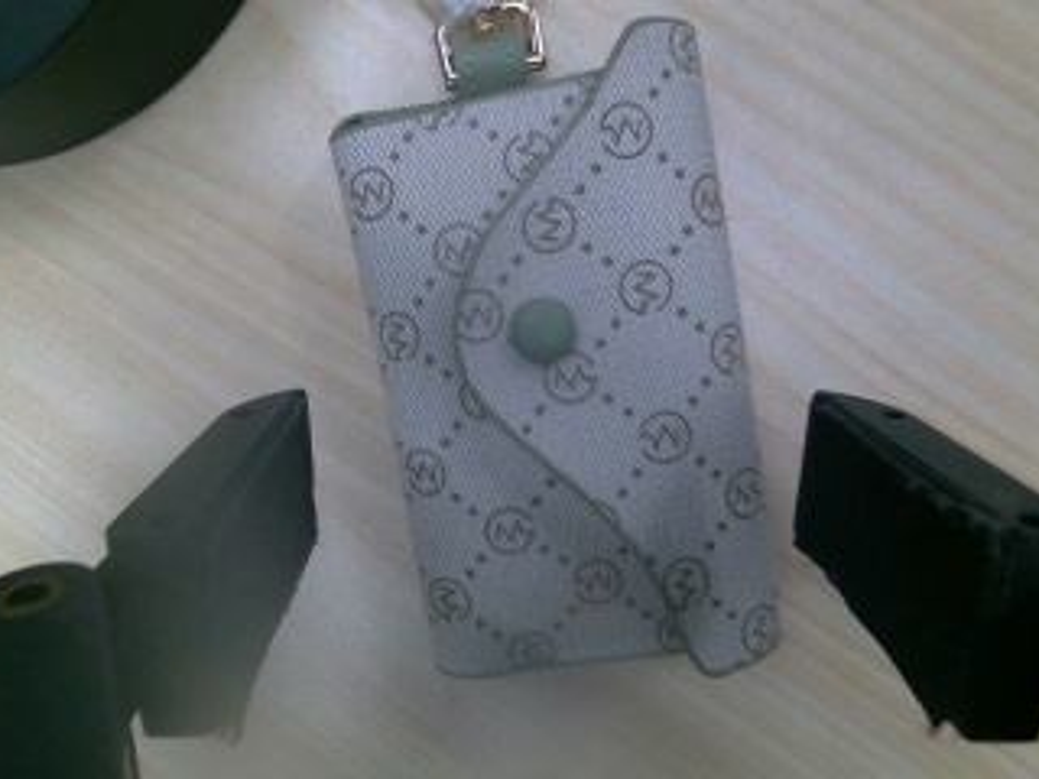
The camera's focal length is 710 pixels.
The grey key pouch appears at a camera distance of 4 inches.
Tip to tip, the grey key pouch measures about 4 inches.
